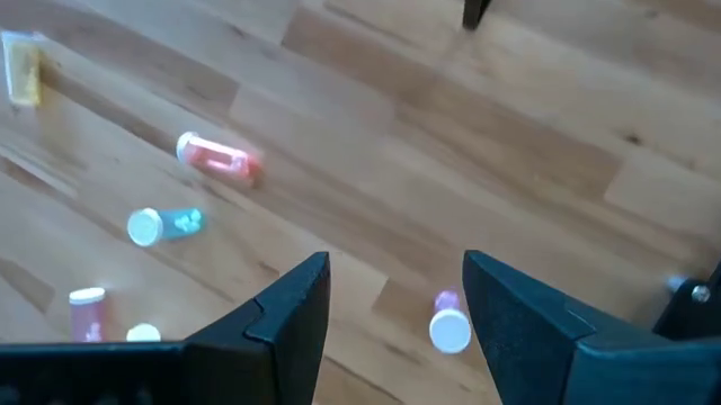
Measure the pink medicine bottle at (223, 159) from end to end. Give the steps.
Real span ≈ 7.0 cm
Opposite edges: (176, 143), (256, 171)
Span in the image = √((256 - 176)² + (171 - 143)²) = 85 px
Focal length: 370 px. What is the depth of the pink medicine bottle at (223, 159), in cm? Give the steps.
Depth = focal length × real span / span in the image = 370 × 7.0 / 85 = 30.5 cm
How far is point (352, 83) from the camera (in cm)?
30.5
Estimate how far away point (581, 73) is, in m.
0.271
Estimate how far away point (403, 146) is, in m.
0.298
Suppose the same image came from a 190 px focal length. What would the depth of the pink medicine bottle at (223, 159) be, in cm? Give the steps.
Depth = focal length × real span / span in the image = 190 × 7.0 / 85 = 15.6 cm
